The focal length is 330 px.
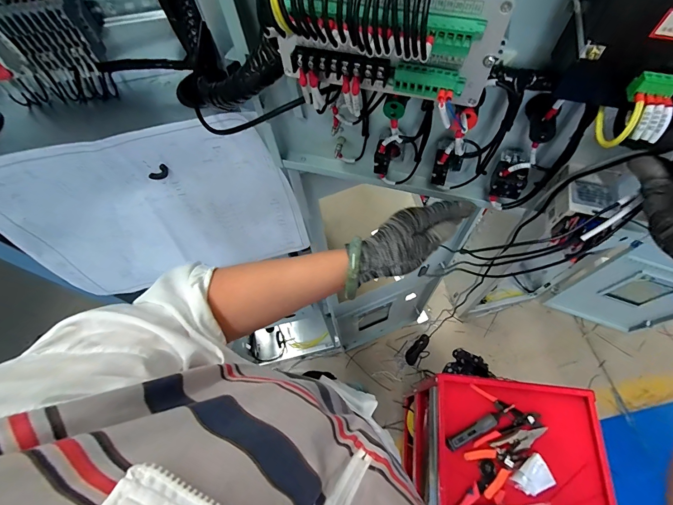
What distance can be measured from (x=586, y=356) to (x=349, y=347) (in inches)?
49.23

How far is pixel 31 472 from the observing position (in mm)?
150

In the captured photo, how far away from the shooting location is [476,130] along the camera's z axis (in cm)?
32.7

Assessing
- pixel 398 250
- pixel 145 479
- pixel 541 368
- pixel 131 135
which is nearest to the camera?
pixel 145 479

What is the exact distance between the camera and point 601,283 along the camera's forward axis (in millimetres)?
1458

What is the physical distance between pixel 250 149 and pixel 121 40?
0.22 metres

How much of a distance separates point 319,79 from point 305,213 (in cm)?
33.7

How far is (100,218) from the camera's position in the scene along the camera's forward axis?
0.52 meters

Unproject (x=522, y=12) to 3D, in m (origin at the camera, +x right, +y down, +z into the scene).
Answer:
(0.138, -0.178, 0.232)

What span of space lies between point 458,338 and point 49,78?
1.89 meters

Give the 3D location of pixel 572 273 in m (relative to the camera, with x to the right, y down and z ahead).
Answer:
(1.146, 0.100, 1.525)

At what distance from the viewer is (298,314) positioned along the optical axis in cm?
108.9

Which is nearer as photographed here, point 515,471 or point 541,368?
point 515,471

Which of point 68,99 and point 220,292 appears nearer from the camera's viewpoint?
point 220,292

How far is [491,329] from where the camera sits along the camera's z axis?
1.81m

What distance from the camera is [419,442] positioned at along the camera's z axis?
3.738ft

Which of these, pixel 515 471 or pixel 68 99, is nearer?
pixel 68 99

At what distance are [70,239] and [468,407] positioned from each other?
964 millimetres

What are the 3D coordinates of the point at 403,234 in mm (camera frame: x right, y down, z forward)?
(72, -20, 341)

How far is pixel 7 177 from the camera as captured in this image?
41.5 cm

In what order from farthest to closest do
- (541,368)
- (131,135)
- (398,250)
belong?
(541,368) > (131,135) > (398,250)

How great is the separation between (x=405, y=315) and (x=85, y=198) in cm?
161.0

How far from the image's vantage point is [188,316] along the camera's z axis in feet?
1.03
